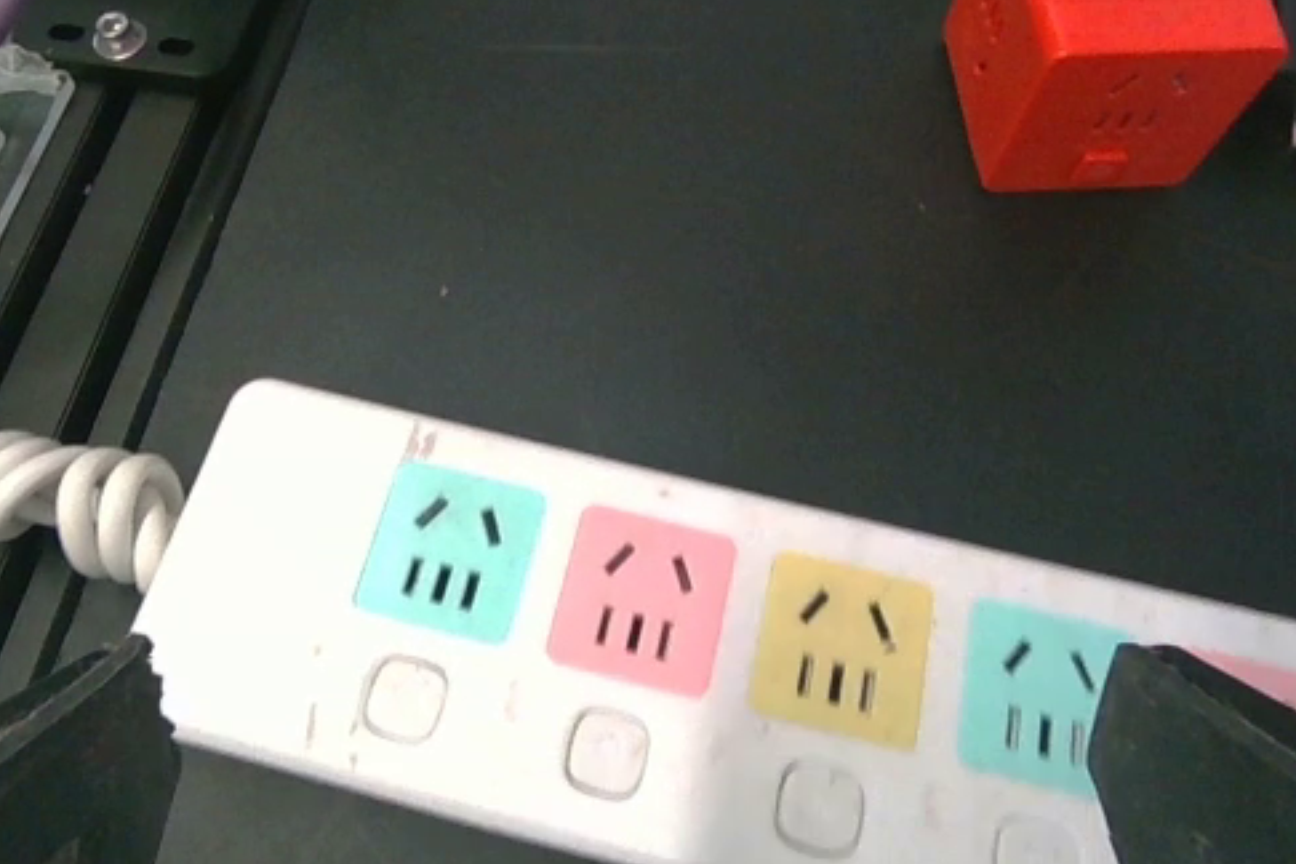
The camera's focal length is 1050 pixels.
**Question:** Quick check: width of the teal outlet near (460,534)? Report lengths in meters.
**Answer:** Somewhere near 0.033 meters.

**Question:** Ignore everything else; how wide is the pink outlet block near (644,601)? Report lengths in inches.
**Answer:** roughly 1.3 inches

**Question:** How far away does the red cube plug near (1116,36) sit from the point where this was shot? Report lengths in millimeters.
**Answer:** I'd estimate 246 millimeters.

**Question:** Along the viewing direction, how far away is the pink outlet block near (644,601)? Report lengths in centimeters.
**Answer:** 21.8 centimeters.

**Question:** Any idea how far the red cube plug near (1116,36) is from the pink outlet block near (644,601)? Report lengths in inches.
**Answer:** Close to 6.8 inches.

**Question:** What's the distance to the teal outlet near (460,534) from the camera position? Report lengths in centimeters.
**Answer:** 22.4 centimeters from the camera.

